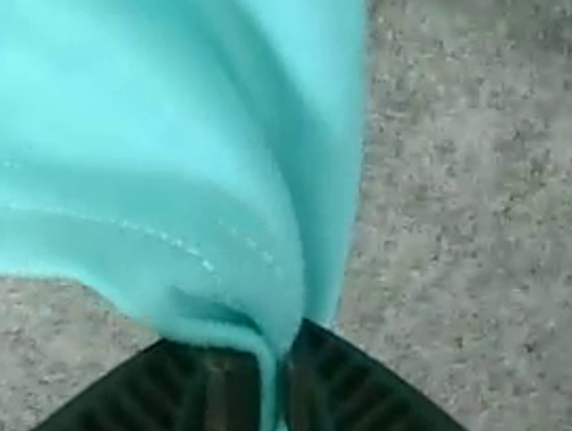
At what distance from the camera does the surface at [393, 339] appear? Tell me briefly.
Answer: It's 24.9 cm away.
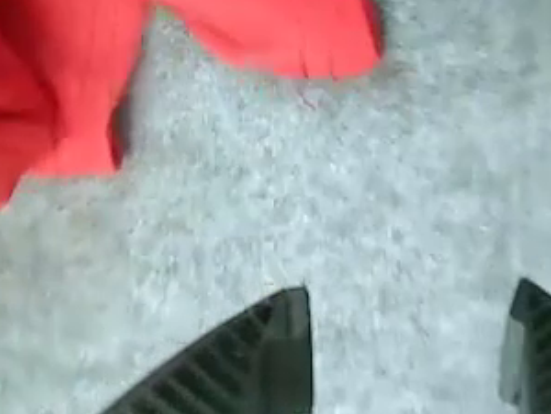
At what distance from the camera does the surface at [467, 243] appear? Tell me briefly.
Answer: It's 22.3 cm away.
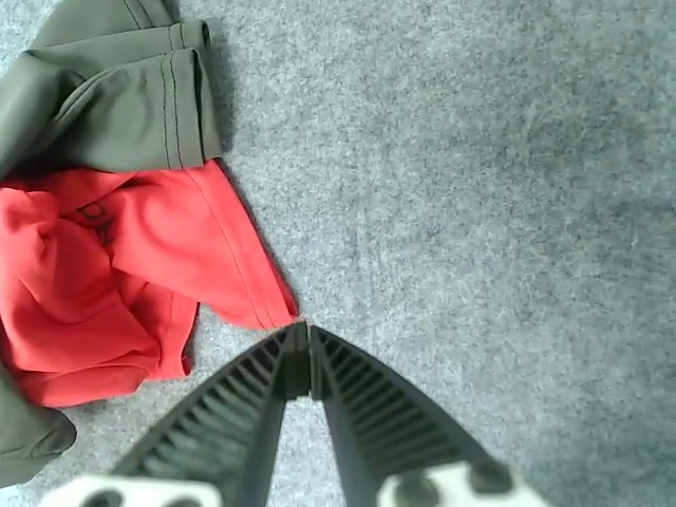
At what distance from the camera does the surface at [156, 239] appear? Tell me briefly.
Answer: It's 26.4 cm away.
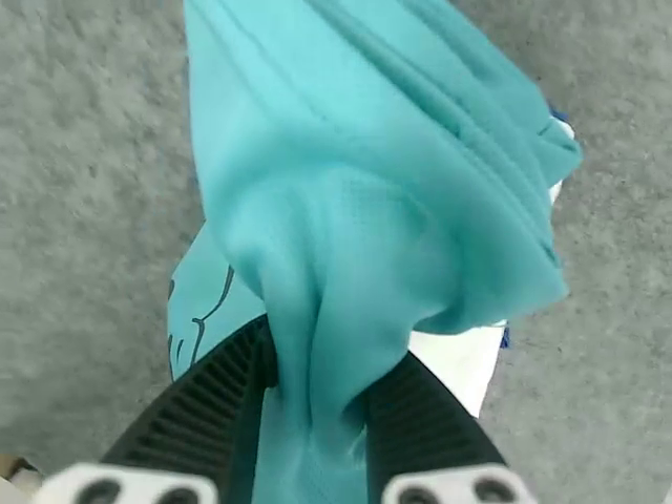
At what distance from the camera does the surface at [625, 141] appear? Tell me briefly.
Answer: It's 30.0 cm away.
